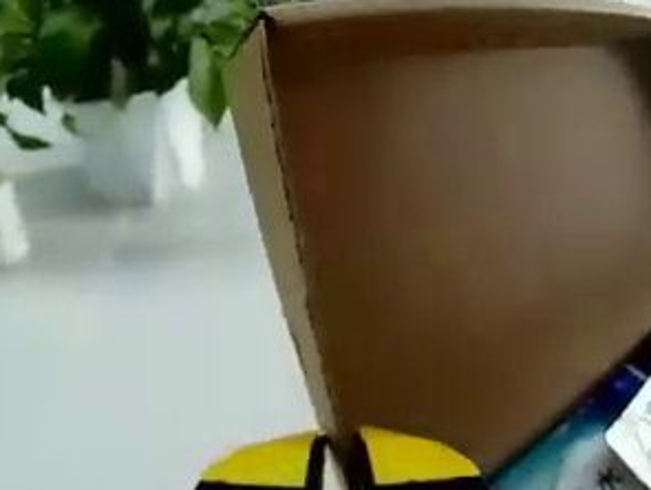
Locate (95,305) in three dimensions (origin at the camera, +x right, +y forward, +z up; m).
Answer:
(-0.193, 0.358, -0.052)

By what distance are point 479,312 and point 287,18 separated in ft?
0.40

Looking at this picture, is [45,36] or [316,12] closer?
[316,12]

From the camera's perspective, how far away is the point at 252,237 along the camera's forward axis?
0.43m

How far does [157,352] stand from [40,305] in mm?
135

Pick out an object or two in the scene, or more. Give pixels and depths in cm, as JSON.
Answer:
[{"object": "raised lid", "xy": [504, 219], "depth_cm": 16.2}]

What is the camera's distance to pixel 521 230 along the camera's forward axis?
0.544ft

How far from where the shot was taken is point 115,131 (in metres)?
0.41

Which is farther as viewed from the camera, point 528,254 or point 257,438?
point 257,438

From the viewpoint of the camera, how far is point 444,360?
154 mm

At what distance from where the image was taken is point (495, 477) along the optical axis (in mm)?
191

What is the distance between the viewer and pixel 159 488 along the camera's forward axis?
236 mm

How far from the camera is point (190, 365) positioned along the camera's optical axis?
0.31 meters

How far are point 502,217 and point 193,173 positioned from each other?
0.41 metres

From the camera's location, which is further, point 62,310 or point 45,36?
point 62,310

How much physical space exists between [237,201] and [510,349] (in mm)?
360

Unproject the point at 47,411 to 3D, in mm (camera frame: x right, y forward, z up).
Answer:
(-196, 272, -118)

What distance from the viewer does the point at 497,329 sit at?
16.3 cm
